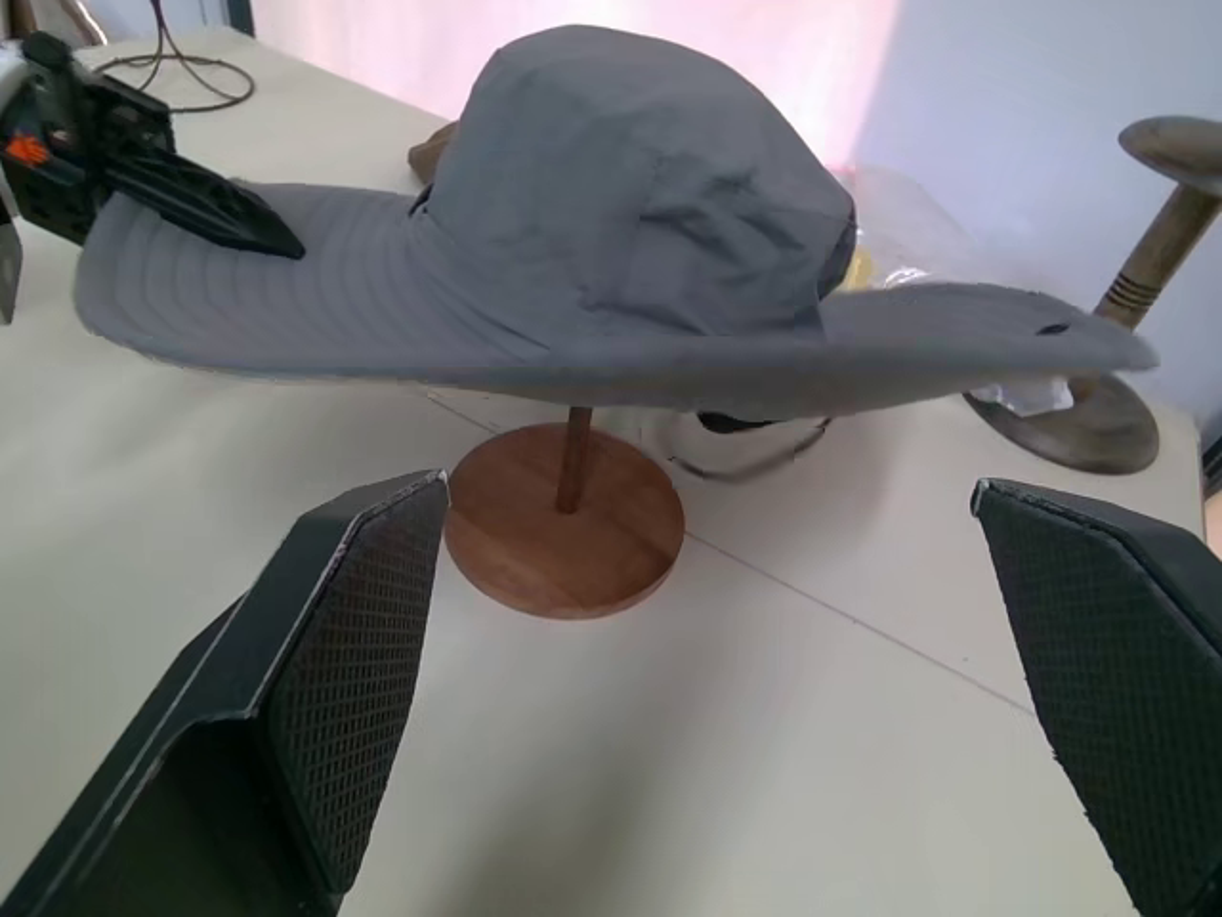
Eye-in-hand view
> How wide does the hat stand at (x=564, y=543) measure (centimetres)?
13.1 centimetres.
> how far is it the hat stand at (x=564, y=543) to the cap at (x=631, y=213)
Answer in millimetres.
196 millimetres.
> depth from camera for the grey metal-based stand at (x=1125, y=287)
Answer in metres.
0.484 metres.
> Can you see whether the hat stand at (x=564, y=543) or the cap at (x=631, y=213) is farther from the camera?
The hat stand.
